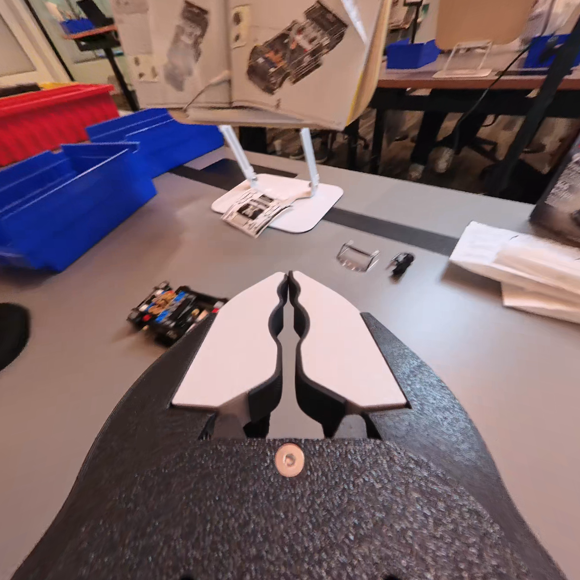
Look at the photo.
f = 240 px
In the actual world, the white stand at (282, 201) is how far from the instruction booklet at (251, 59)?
approx 19.8 centimeters
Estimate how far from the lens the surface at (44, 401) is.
Looks like 24.6 centimeters.
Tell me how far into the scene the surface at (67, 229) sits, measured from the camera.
38.5 centimeters, roughly.
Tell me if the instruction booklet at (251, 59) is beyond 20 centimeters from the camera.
Yes
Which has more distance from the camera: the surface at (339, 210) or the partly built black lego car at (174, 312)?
It's the surface at (339, 210).
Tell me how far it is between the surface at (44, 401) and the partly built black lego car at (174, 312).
Around 15.0 centimeters.
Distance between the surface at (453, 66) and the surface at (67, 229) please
The distance is about 174.9 centimeters.
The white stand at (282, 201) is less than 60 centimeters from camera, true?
Yes
